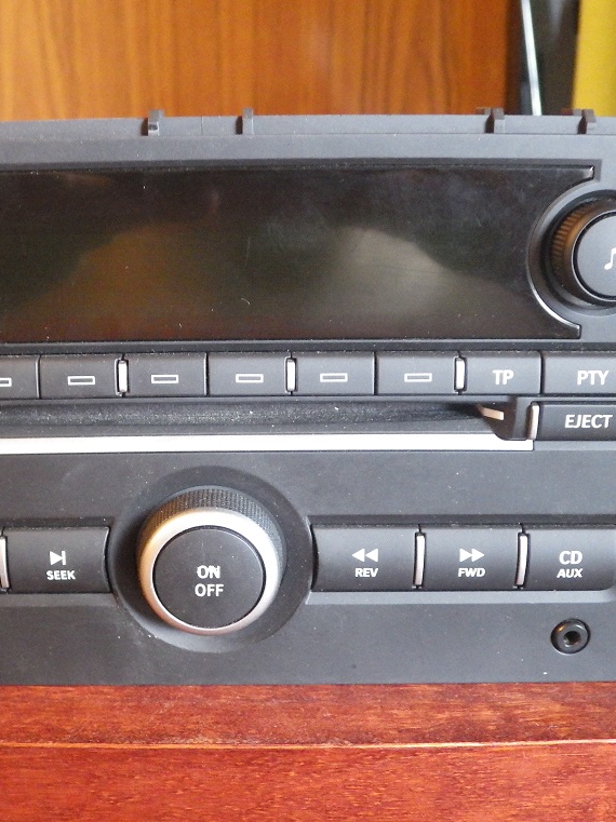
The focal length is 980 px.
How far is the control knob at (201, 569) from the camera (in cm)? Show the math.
Endpoints: (210, 487), (210, 634)
True span ≈ 3.4 cm
Apparent span = 634 - 487 = 147 px
Distance from the camera = focal length * true span / apparent span = 980 * 3.4 / 147 = 22.7 cm
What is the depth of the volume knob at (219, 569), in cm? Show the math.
Endpoints: (210, 487), (210, 635)
True span ≈ 3.4 cm
Apparent span = 635 - 487 = 148 px
Distance from the camera = focal length * true span / apparent span = 980 * 3.4 / 148 = 22.5 cm
